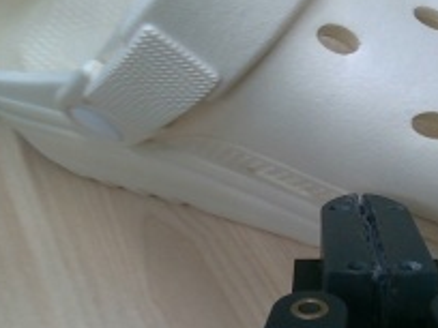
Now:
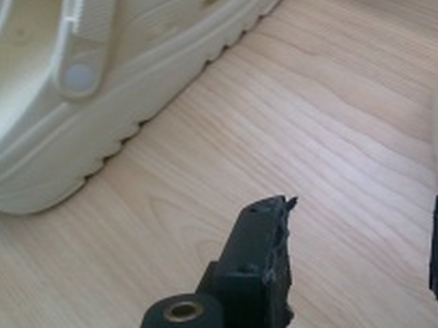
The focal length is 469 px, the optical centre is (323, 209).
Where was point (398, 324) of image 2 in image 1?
out of view
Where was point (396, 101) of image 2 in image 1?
out of view
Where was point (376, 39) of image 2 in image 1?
out of view
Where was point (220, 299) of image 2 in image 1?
on the gripper
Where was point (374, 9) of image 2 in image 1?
out of view
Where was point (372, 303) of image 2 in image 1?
out of view
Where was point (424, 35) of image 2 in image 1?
out of view
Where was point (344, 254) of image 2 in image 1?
out of view
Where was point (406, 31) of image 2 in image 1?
out of view
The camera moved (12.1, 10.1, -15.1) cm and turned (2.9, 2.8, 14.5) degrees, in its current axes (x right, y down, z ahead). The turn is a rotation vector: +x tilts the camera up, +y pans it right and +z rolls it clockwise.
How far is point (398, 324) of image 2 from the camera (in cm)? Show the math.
Same point in image 1: out of view, so can't triangulate
Depth ≈ 20.4 cm
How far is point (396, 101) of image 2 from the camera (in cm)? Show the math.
Same point in image 1: out of view, so can't triangulate
Depth ≈ 25.3 cm
